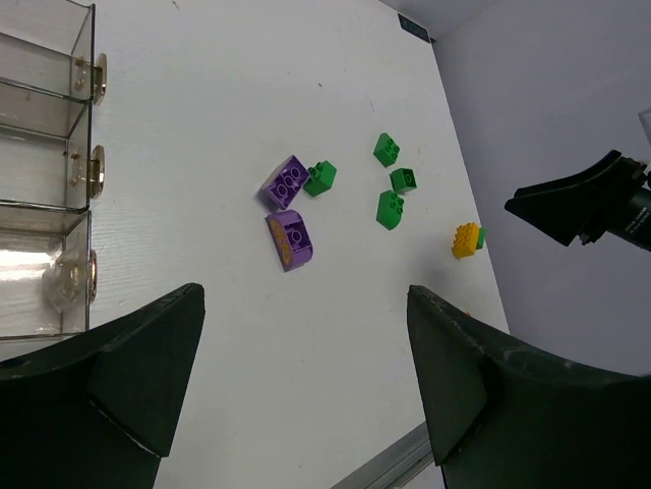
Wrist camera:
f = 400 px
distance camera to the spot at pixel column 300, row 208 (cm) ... 47.5
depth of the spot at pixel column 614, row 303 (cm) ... 69.3
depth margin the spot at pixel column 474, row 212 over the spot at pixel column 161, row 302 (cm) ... 66.9
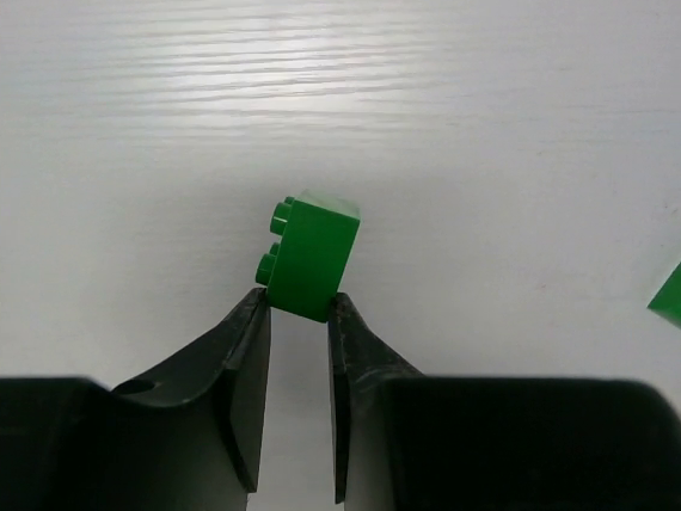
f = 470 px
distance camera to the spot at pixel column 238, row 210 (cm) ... 22.2
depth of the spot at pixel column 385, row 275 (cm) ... 23.7
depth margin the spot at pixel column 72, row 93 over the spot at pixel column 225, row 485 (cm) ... 11.9
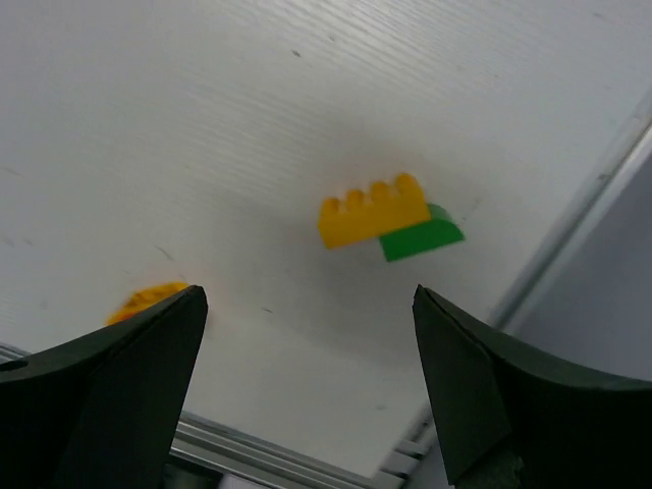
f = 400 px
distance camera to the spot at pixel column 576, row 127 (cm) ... 23.3
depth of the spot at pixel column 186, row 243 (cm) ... 27.7
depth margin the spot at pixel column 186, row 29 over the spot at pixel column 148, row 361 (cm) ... 12.3
